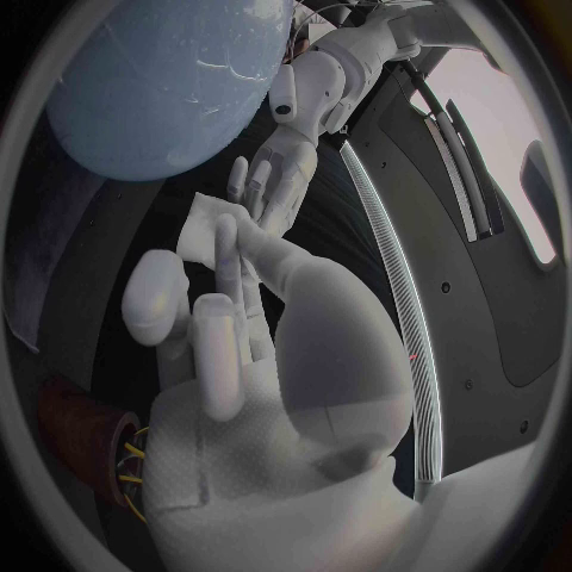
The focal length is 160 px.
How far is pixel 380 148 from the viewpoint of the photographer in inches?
62.02

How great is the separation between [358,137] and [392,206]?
1325 mm

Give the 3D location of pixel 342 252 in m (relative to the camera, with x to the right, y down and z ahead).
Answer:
(0.463, -0.201, 1.159)

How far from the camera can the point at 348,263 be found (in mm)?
1145

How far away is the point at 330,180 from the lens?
1576 mm

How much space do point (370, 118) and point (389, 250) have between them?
1793mm

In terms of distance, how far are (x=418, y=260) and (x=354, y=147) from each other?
6.053ft

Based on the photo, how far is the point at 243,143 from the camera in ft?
3.42

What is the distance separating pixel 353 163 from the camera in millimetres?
2041

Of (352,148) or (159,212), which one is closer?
(159,212)

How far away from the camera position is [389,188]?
1477 mm

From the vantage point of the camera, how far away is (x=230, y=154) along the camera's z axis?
0.92m

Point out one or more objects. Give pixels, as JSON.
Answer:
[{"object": "brown holder", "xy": [85, 435]}]

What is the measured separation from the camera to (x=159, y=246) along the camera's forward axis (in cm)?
50.5

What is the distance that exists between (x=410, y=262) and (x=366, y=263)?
0.46m

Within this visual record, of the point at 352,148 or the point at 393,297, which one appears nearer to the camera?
the point at 393,297

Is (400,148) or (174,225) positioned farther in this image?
(400,148)

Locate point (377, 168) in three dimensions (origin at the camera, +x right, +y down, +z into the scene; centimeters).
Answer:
(122.9, -120.4, 164.5)
